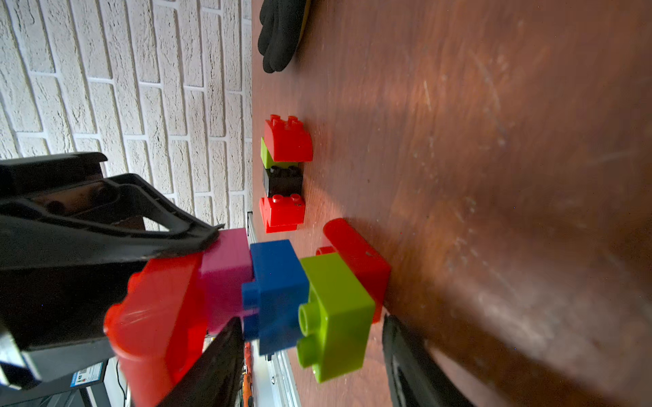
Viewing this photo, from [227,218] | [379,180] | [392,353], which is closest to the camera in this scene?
[392,353]

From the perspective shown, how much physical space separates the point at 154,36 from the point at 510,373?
0.708 meters

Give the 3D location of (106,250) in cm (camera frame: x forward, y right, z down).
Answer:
(9.8, -8.9, 2.0)

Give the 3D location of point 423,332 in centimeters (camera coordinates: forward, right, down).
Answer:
(8.4, 4.0, 4.6)

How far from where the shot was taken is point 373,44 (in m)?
0.099

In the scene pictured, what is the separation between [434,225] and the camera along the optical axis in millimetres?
75

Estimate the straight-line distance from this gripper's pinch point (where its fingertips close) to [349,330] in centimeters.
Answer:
2.1

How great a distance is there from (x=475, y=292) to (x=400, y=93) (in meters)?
0.066

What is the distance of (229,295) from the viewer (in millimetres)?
98

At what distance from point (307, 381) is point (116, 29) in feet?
2.265

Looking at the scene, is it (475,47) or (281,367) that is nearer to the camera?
(475,47)

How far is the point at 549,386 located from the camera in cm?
5.1

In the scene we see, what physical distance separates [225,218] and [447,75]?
70.1 centimetres

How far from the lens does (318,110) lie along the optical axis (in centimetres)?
16.3

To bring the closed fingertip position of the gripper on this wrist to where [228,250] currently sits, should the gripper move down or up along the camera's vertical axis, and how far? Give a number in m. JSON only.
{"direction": "up", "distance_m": 0.028}

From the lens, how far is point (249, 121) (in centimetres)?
62.6

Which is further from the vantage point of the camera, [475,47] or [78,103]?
[78,103]

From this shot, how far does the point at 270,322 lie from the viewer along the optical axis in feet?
0.287

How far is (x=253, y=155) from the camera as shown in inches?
21.39

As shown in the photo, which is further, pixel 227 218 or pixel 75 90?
pixel 227 218

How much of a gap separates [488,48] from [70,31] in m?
0.719

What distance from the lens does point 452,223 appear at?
0.069 meters

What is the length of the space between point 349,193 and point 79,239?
122mm

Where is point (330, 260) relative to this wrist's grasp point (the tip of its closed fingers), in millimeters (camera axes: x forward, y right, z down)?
(4, 6, -26)

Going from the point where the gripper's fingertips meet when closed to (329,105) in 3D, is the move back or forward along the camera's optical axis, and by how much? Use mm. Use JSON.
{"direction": "forward", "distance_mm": 48}

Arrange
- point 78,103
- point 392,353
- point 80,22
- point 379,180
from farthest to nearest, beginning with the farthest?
point 78,103, point 80,22, point 379,180, point 392,353

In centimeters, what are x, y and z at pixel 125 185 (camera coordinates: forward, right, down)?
(14.2, -11.7, -0.8)
